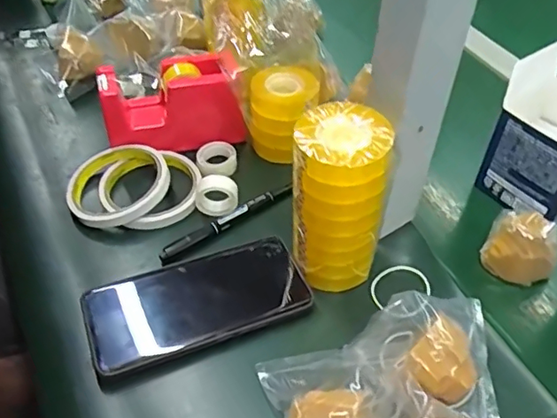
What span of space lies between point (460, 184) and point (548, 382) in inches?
7.37

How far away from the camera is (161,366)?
38.5 cm

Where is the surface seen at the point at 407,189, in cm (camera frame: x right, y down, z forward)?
(10.0, -1.5, 43.0)

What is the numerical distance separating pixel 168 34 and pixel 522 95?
363mm

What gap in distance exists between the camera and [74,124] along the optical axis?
0.556m

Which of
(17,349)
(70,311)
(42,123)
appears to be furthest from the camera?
(17,349)

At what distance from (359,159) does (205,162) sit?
21.1cm

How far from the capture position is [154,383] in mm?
389

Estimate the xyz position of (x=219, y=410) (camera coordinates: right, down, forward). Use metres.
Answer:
(-0.040, 0.135, 0.372)

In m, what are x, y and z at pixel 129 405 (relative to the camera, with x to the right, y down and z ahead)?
(-0.099, 0.131, 0.371)

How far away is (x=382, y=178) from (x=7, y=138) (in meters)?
0.377

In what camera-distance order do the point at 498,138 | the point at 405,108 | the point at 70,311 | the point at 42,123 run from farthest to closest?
the point at 42,123, the point at 498,138, the point at 70,311, the point at 405,108

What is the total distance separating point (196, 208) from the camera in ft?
1.572

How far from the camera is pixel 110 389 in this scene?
0.379 meters

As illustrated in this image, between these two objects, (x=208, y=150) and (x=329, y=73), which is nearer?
(x=208, y=150)

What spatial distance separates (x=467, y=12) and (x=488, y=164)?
8.02 inches

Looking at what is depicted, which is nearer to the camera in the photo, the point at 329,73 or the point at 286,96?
the point at 286,96

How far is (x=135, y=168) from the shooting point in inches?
20.13

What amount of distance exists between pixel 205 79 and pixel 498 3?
844 millimetres

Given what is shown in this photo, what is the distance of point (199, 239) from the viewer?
0.463m

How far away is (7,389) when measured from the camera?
70.9cm

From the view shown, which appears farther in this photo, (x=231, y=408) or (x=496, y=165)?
(x=496, y=165)

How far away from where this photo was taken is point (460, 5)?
0.316 metres
